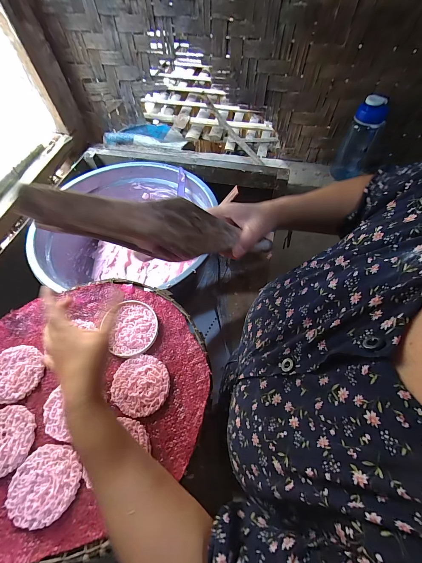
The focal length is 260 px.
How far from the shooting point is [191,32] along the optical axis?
1.968ft

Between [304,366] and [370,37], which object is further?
[370,37]

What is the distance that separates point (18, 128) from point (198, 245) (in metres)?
1.040

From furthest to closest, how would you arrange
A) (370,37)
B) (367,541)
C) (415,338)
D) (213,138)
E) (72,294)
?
(213,138) → (370,37) → (72,294) → (415,338) → (367,541)

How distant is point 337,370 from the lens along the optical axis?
0.217 m

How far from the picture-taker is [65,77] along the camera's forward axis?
2.373ft

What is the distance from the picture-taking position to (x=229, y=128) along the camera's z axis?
81.9cm

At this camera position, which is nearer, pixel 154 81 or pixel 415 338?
pixel 415 338

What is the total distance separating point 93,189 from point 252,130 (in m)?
0.522

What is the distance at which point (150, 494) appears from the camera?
0.701 ft

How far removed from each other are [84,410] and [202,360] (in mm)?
171

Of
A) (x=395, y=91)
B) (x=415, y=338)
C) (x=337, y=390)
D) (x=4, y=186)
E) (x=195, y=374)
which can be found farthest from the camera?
(x=4, y=186)

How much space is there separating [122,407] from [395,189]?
1.347 ft

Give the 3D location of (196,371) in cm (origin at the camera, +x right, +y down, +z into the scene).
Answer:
(-2.0, 12.8, 36.7)

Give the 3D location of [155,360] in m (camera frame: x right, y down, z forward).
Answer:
(-0.080, 0.115, 0.375)

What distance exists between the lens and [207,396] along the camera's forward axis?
0.346 meters

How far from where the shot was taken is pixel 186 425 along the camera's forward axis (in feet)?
1.090

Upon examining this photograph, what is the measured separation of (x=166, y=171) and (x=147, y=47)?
0.297 meters

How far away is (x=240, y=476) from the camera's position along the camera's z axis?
266 mm

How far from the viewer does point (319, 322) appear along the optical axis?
0.842 feet

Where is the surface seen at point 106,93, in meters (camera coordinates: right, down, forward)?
(-0.306, -0.550, 0.757)

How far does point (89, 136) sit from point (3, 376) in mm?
787

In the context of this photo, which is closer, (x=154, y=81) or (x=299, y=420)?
(x=299, y=420)
